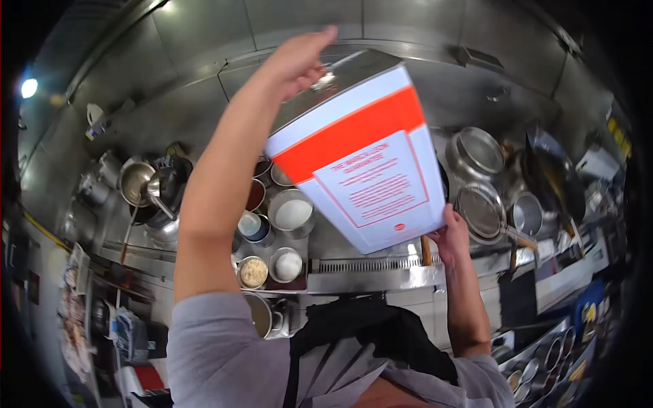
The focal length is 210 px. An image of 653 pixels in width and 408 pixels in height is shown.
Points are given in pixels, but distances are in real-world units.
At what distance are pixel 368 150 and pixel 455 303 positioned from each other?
35.6 cm

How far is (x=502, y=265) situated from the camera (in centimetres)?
66.7

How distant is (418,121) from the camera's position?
0.242 m

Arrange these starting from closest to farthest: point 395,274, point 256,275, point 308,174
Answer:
point 308,174 → point 256,275 → point 395,274

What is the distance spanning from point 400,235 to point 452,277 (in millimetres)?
152

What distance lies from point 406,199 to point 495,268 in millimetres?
784

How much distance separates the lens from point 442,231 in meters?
0.424

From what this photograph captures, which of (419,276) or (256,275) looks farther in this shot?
(419,276)

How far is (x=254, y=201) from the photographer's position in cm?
78.0

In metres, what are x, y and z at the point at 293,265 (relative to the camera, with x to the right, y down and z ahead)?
(-0.104, 0.213, 0.726)

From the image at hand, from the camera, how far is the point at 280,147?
26.9 centimetres

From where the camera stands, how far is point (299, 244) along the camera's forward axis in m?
0.945

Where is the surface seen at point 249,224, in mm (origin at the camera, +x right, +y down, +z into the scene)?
(-250, 62, 691)

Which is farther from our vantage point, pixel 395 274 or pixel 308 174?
pixel 395 274

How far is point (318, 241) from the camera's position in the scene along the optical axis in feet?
3.154

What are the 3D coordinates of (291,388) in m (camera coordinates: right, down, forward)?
(-0.028, 0.166, 0.134)

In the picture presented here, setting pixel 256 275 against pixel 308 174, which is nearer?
pixel 308 174

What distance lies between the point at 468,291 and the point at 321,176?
363 millimetres

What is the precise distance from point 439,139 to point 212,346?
1.401 meters

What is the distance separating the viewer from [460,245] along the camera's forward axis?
13.78 inches

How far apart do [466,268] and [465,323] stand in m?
0.116

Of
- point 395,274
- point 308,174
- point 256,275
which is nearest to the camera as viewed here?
point 308,174

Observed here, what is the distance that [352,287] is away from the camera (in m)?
0.747
